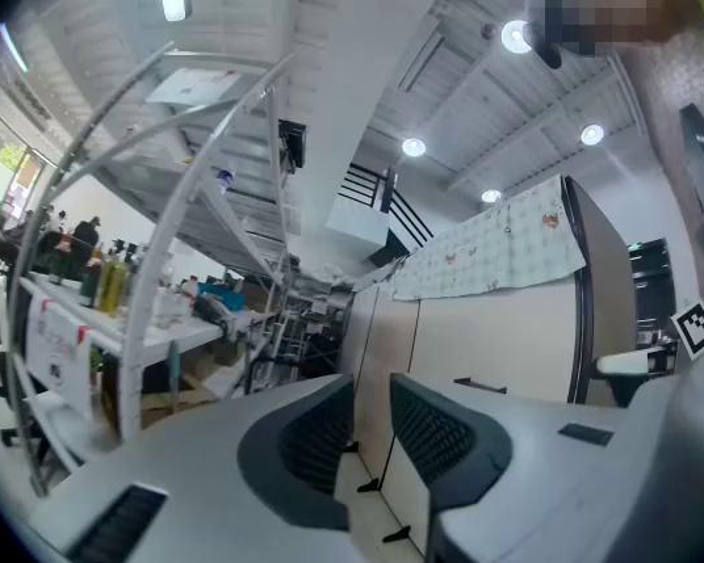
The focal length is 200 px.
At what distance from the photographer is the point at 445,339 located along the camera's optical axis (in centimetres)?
91.8

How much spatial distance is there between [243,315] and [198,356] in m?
0.45

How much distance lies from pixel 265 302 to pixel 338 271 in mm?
1886

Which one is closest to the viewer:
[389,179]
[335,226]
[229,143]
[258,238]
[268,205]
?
[229,143]

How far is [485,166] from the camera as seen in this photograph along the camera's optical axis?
11.845ft

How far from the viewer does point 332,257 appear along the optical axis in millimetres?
4017

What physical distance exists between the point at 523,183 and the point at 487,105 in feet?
7.79

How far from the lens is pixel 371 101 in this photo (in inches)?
40.03

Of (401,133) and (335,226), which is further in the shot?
(401,133)

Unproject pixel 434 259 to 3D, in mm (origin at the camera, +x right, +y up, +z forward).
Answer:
(522, 142, 1189)

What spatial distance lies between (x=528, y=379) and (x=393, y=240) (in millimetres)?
3261

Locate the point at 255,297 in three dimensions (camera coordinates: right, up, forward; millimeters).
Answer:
(-1087, -181, 2151)

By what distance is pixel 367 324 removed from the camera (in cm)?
213.5

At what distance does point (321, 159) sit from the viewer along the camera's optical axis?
1.70 m

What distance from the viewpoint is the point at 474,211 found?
15.681ft

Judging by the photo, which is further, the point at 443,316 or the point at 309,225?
the point at 309,225

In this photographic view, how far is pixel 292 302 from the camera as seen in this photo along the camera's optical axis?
3751 mm

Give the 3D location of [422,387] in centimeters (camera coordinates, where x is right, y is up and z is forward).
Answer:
(3.2, -5.1, 8.4)

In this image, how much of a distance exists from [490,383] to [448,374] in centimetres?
24.3

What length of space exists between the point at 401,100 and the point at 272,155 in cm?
386.6

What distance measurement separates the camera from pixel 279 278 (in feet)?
8.20

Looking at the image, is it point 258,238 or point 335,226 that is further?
point 335,226

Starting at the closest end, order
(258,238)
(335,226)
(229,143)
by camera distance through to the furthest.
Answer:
1. (229,143)
2. (258,238)
3. (335,226)
